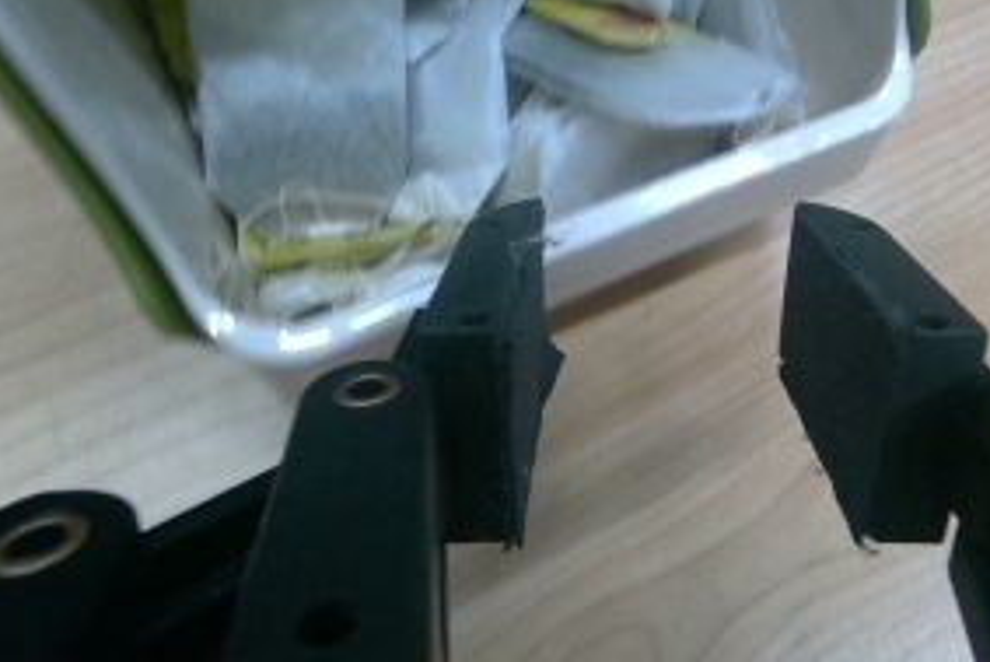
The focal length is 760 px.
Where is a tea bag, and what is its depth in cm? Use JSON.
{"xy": [292, 19], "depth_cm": 14.2}
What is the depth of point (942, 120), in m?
0.229
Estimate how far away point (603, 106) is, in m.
0.147
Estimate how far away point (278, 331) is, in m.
0.111
